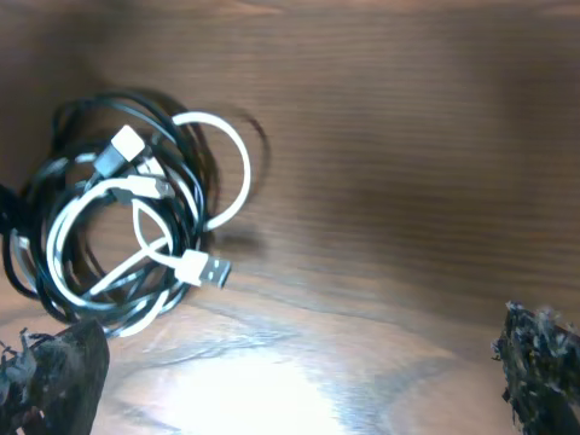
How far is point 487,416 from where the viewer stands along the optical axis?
17.7 cm

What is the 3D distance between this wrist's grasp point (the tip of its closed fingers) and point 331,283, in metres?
0.10

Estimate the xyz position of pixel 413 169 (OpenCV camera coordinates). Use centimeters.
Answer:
(6.3, -2.4, 19.9)

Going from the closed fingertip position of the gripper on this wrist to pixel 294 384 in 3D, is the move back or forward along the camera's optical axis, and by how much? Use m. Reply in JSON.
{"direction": "forward", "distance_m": 0.099}

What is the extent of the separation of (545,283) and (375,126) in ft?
0.36

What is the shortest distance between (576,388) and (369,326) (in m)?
0.12

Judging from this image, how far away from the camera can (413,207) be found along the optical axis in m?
0.20

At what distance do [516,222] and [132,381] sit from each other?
212 mm

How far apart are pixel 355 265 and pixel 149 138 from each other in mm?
138

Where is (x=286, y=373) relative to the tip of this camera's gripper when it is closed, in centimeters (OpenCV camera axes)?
(-0.2, 4.3, 10.0)

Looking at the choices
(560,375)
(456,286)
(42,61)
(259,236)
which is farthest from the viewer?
(42,61)

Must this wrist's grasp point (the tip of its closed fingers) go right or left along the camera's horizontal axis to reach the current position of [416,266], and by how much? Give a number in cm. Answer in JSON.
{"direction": "right", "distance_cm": 6.1}

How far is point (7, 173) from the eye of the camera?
24.2 cm

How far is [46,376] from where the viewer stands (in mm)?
73

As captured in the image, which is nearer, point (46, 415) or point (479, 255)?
point (46, 415)

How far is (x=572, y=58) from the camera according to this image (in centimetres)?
19.3

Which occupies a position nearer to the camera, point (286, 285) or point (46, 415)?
point (46, 415)

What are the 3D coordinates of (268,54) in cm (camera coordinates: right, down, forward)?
(-1.2, -9.2, 22.2)

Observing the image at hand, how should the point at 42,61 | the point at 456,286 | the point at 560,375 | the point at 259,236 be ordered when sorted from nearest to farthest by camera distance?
the point at 560,375 → the point at 456,286 → the point at 259,236 → the point at 42,61

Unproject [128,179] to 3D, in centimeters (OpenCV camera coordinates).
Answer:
(-8.4, -2.0, 20.5)

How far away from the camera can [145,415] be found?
20.5 cm

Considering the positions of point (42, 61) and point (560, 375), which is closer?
point (560, 375)

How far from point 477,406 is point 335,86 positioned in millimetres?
173

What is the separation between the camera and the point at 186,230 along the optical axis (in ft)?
0.68

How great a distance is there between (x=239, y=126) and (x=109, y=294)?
0.383 ft

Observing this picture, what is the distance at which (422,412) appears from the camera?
18.2cm

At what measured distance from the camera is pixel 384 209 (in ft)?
0.65
